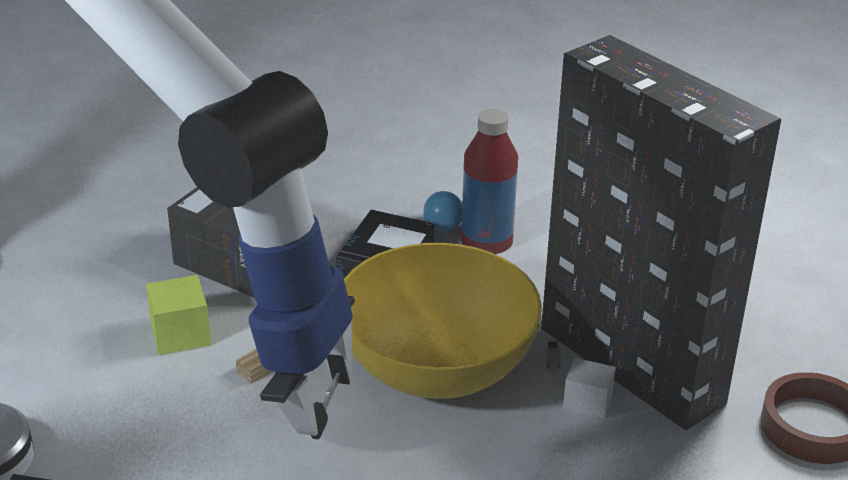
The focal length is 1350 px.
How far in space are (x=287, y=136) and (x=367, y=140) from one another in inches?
27.72

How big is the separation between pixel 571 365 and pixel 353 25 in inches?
30.52

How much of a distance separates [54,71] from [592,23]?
0.714 metres

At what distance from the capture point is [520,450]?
45.69 inches

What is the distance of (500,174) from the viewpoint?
134.0cm

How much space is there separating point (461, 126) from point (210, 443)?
0.589m

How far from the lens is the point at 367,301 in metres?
1.266

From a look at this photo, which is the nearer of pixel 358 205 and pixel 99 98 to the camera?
pixel 358 205

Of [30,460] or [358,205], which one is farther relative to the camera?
[358,205]

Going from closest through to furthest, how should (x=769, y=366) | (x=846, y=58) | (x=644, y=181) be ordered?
(x=644, y=181)
(x=769, y=366)
(x=846, y=58)

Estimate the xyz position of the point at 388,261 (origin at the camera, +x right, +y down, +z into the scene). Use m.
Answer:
(-0.034, 0.020, 1.276)

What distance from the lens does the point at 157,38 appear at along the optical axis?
2.929ft

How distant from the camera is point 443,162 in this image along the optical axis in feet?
5.057

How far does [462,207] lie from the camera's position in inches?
54.69

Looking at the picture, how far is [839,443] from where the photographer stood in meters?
1.139

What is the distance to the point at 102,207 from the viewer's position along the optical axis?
4.778 ft

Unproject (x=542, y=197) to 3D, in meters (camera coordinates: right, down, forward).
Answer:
(0.130, -0.047, 1.485)

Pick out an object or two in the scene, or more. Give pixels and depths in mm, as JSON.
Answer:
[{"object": "block", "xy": [589, 387], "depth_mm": 1181}]
